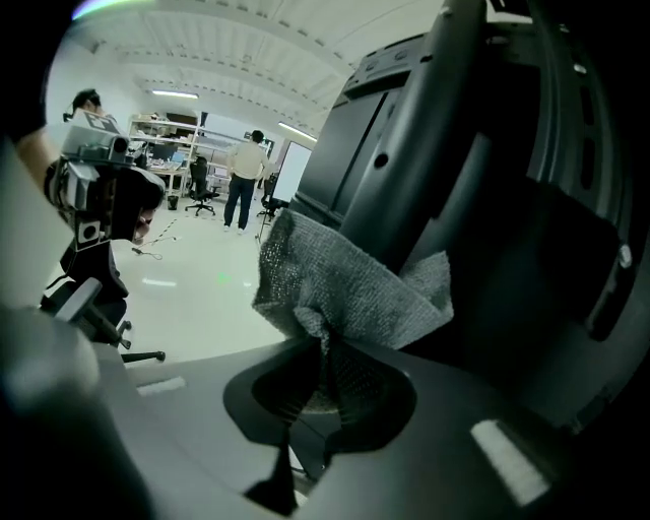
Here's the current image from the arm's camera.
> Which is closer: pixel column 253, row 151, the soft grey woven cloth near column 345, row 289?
the soft grey woven cloth near column 345, row 289
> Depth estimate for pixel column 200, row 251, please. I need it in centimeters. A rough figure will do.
168 centimeters
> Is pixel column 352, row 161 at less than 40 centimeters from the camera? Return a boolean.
true
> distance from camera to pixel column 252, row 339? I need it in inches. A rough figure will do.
42 inches
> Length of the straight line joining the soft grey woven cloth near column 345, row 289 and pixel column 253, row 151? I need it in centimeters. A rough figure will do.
280 centimeters
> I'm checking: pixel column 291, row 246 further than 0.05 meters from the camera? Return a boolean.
true
